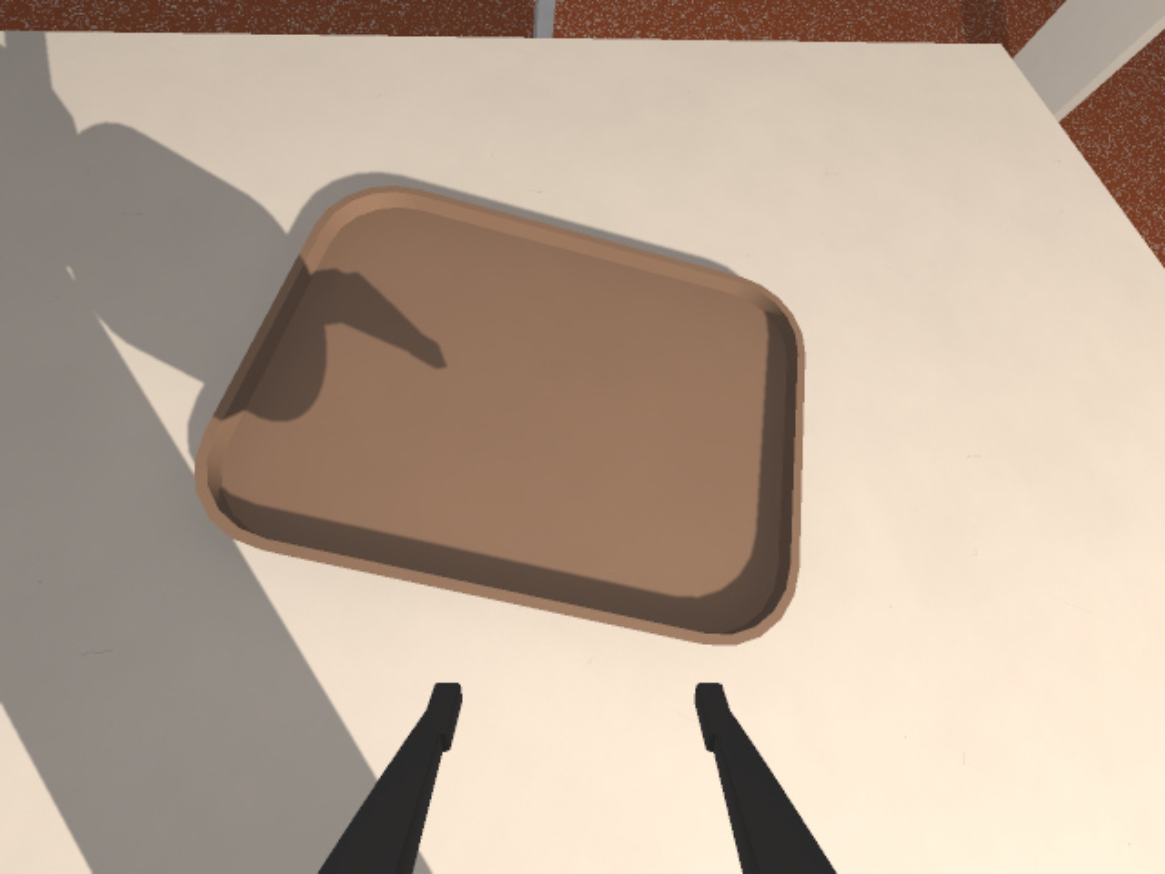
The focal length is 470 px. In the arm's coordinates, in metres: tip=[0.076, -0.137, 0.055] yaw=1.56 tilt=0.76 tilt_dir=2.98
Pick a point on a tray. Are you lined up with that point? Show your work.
Tray: pixel (519, 421)
Spot straight below the gripper: (550, 658)
Offset right in the picture ≈ -0.019 m
Offset up in the picture ≈ 0.113 m
Picture right, in the arm's axes = (cos(yaw), sin(yaw)) = (cos(1.56), sin(1.56)) = (0.011, 1.000)
Picture up, in the arm's axes = (-sin(yaw), cos(yaw)) = (-1.000, 0.011)
Move = offset right × picture right + offset up × picture up = -0.019 × (0.011, 1.000) + 0.113 × (-1.000, 0.011) = (-0.113, -0.018) m
Goal = tip + move = (0.076, -0.137) + (-0.113, -0.018) = (-0.037, -0.155) m
Length of the move = √((-0.113)² + (-0.018)²) = 0.114 m
Lined up (within 0.02 m)? 0.114 ≥ 0.02, so no
